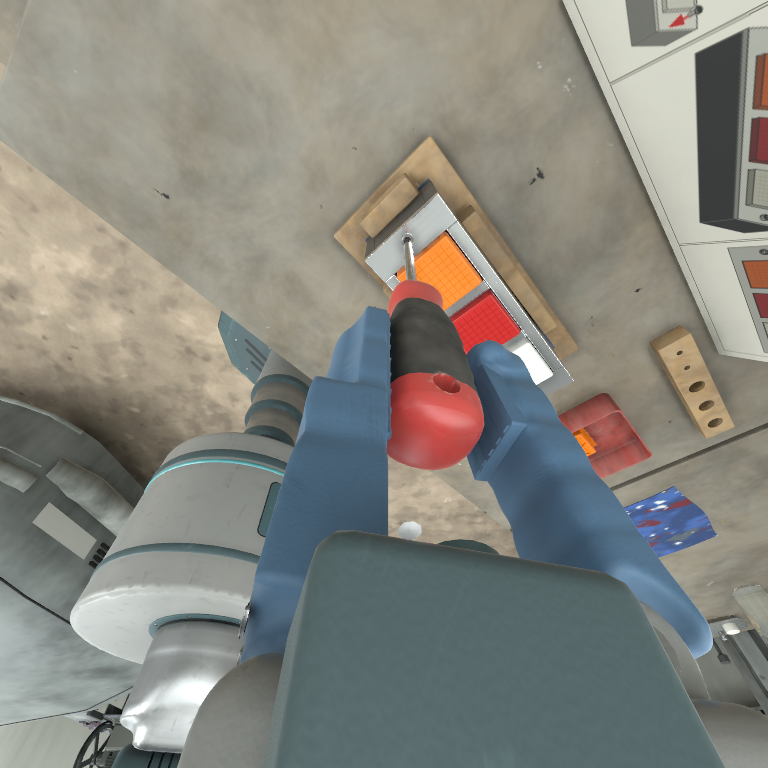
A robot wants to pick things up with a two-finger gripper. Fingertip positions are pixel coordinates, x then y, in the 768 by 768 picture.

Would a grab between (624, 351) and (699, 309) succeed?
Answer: No

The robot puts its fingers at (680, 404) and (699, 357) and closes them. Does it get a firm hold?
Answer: No

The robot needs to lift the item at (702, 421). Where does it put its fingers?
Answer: [[666, 396], [717, 371]]

